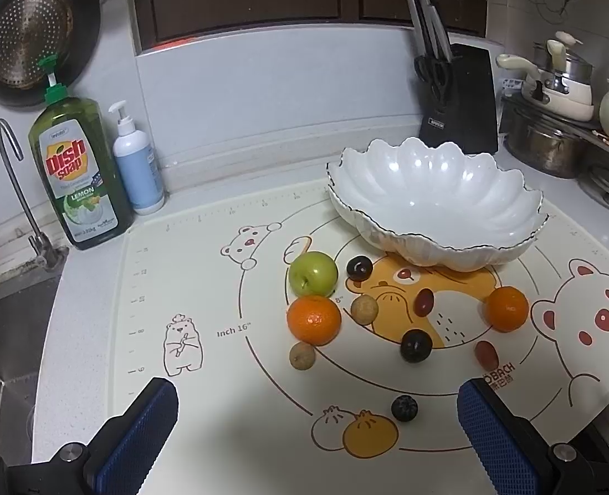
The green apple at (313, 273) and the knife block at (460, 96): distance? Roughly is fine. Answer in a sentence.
I'd say 0.45 m.
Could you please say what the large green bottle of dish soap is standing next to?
A pale blue bottle with a white pump
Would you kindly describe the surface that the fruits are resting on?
They are on a cream-coloured mat with cartoon animal drawings, laid over a kitchen counter.
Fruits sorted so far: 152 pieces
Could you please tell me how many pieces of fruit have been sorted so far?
So far, 152 pieces of fruit have been sorted.
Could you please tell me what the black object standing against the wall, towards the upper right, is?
It is a knife block holding knives and a pair of scissors.
